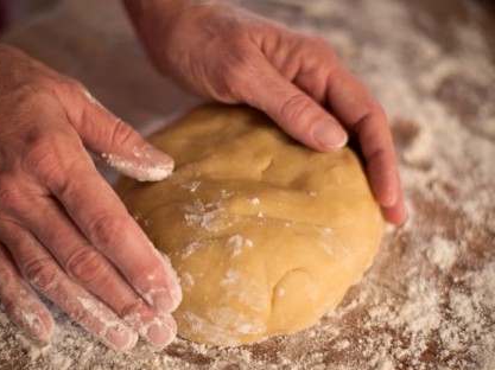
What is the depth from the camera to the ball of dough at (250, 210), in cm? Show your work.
Edges: (202, 105), (301, 330)
Actual span across the view ≈ 12.8 cm
Span in pixels = √((301 - 202)² + (330 - 105)²) = 246 px
Focal length ≈ 1050 px
Depth = focal length × actual span / span in pixels = 1050 × 12.8 / 246 = 54.6 cm
